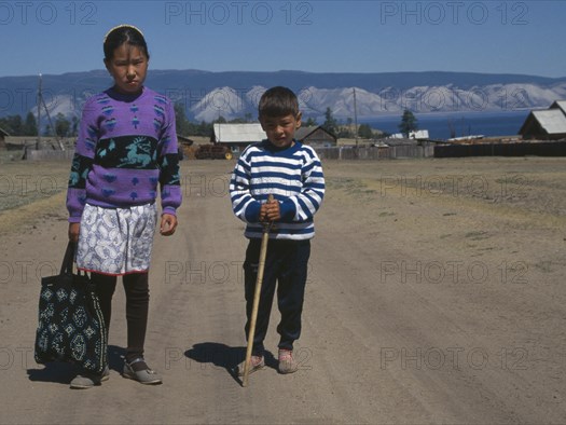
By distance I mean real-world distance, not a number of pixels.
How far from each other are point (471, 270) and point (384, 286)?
1325 millimetres

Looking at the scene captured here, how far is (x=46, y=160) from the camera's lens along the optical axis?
69731 mm

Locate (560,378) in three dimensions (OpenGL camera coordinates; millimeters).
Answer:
(1906, -1139, -5958)

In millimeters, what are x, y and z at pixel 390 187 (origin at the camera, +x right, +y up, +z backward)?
(3226, 758, -25846)

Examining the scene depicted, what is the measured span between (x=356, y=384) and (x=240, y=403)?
83 cm

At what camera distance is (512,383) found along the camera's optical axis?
5.80 m

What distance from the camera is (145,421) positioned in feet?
15.7

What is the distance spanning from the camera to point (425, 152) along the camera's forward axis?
75562 mm

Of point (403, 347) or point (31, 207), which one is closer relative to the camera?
point (403, 347)

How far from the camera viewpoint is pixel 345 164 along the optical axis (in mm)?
56096

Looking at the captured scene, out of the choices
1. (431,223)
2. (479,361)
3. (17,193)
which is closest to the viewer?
(479,361)

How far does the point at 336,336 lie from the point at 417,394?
4.79ft

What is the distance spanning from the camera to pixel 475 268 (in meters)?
10.0

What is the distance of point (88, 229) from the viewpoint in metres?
5.18

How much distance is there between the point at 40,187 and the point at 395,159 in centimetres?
4257

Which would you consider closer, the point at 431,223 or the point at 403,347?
the point at 403,347

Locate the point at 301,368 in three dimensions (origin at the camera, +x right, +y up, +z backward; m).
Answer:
(0.12, -1.06, -5.87)

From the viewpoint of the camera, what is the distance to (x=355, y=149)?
7291cm

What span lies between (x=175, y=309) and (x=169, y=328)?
2.84 feet

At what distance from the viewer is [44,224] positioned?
1686 centimetres

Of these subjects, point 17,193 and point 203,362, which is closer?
point 203,362

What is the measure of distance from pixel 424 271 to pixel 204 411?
18.1 ft

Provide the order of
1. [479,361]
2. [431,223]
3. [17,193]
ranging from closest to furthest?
[479,361]
[431,223]
[17,193]
